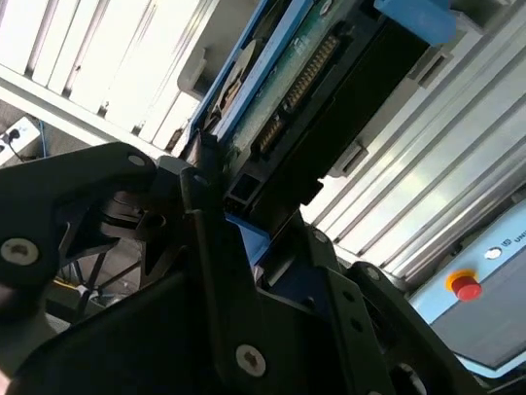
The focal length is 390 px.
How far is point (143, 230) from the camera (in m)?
0.110
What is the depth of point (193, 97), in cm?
38.7
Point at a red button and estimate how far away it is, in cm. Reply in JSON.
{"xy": [466, 288], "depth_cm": 44.7}
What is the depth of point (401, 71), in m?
0.102
